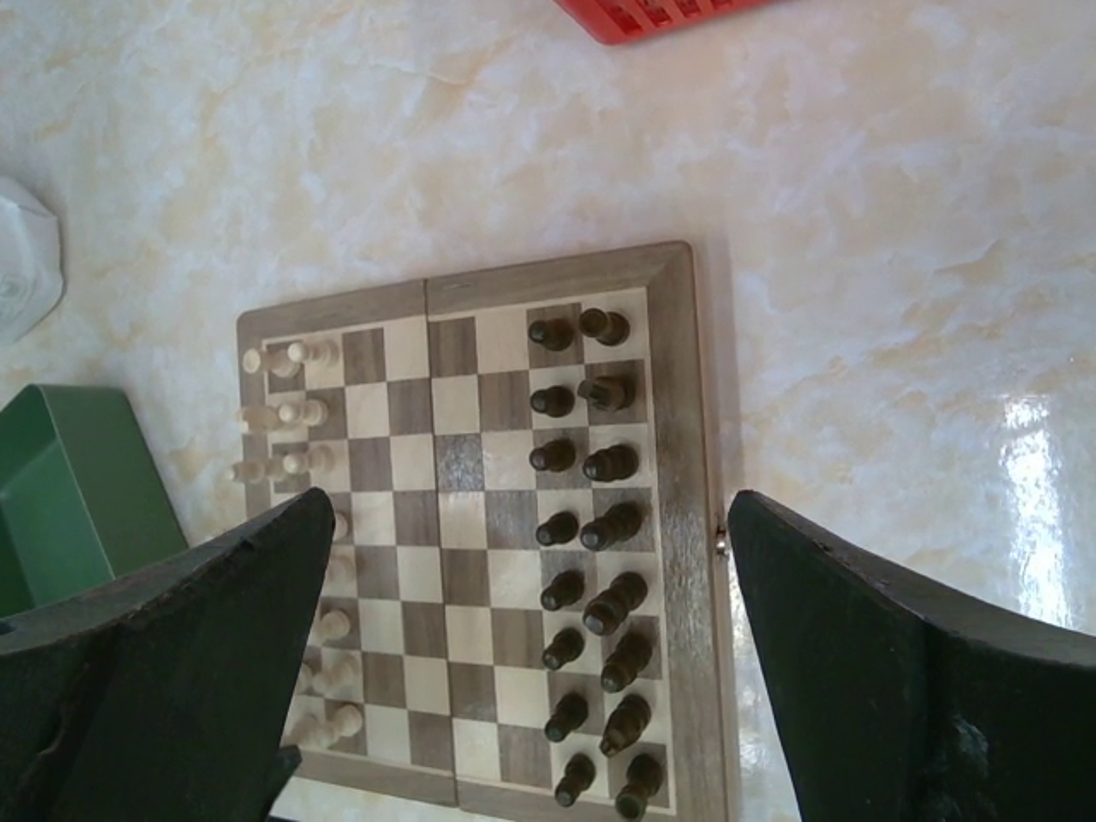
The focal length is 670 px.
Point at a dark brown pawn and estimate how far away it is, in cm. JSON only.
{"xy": [572, 709], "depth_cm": 32.8}
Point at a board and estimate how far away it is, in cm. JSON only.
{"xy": [432, 428], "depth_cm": 36.5}
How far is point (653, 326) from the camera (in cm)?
31.7
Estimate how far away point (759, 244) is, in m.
0.322
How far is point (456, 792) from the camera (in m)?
0.363
